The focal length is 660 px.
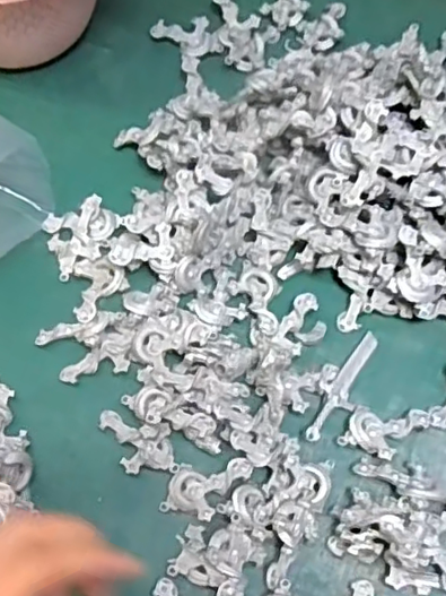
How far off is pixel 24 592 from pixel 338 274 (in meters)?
0.275

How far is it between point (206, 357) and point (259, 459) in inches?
2.45

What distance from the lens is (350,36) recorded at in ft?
1.690

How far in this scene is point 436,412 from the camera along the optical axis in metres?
0.385

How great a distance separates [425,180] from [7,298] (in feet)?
0.841

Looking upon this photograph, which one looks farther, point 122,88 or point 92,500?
point 122,88

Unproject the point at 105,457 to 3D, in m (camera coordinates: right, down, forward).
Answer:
(-0.065, 0.088, 0.354)

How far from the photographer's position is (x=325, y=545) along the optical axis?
1.134 ft

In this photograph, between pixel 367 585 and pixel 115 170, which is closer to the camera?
pixel 367 585

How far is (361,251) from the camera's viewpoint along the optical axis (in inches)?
15.98

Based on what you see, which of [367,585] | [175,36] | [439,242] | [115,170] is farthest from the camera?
[175,36]

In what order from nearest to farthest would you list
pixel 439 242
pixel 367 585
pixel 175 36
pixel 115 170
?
pixel 367 585, pixel 439 242, pixel 115 170, pixel 175 36

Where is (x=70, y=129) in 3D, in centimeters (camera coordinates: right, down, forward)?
(-10.7, -11.4, 46.4)

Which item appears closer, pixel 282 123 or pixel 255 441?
pixel 255 441

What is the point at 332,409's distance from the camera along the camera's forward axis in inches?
14.83

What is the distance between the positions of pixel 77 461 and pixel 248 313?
0.132 meters

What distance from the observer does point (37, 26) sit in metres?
0.431

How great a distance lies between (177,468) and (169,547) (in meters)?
0.042

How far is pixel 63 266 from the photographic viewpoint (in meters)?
0.400

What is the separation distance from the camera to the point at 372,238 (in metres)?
0.406

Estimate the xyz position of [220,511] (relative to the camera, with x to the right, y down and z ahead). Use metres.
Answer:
(-0.001, 0.111, 0.337)

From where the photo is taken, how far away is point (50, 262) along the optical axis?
0.402 m

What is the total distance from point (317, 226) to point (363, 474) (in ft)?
0.471
